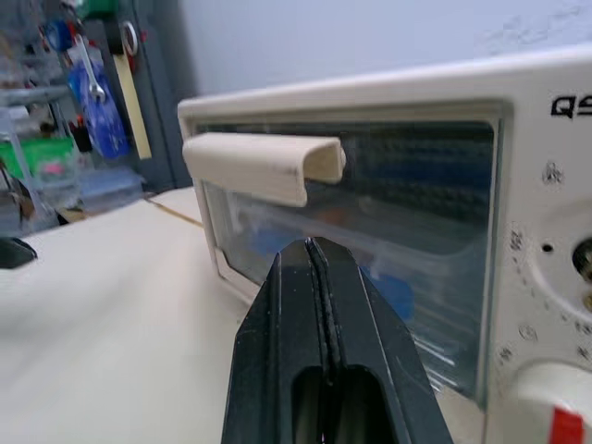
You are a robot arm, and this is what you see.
Q1. I need to know which of the point at (412, 102) and the point at (351, 334) is farther from the camera.
A1. point at (412, 102)

Q2. Find the depth of the point at (573, 400). Use millimeters. Just the number.
A2. 120

Q3. Depth of the point at (443, 80) from the viewer in millimeters? Just the number.
A3. 133

Q4. What is the distance between the point at (443, 80) and the point at (412, 102), measured point to point in millimeters? Just the number.
A4. 15

